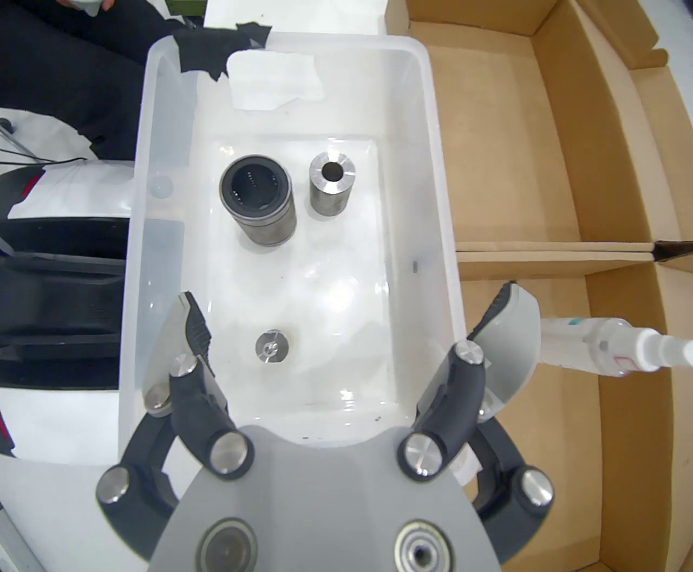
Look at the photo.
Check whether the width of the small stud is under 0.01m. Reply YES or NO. NO.
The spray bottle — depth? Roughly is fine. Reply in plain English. Along the camera's viewing axis, the spray bottle is 0.16m out.
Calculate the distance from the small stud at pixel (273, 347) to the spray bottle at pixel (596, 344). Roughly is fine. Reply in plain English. In the real scene, the small stud and the spray bottle are separated by 0.22m, point to point.
